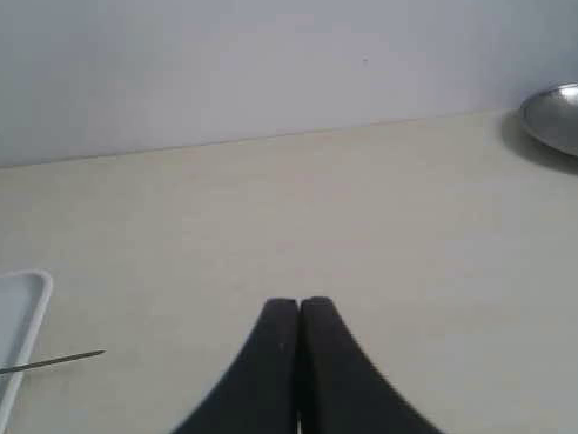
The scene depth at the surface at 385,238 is 49.7 cm.
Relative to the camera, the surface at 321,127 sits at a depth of 69.3 cm.
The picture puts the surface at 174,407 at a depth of 37.0 cm.
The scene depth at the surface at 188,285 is 46.9 cm.
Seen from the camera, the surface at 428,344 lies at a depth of 39.3 cm.
